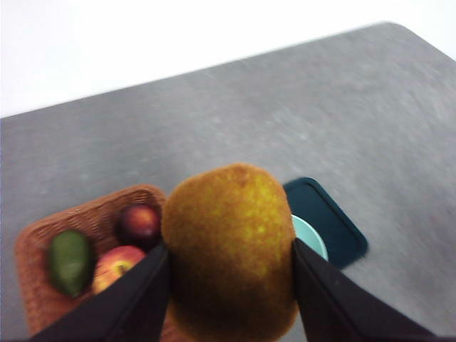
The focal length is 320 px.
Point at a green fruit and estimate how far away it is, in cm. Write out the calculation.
Pixel: (69, 259)
Opposite edges: (63, 293), (77, 232)
Size in pixels = sqrt((77 - 63)^2 + (293 - 232)^2) = 63 px
True size: about 7.5 cm
Distance from the camera = focal length * true size / size in pixels = 320 * 7.5 / 63 = 38.1 cm
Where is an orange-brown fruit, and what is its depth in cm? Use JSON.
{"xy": [229, 246], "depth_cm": 10.2}
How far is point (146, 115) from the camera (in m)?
0.649
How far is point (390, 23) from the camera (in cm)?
98.1
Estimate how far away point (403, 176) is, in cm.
61.5
